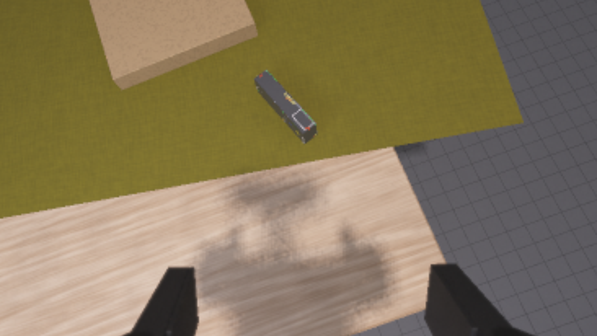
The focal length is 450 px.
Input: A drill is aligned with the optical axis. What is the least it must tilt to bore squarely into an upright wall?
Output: Approx. 70°
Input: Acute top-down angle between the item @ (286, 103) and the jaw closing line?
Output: Approx. 53°
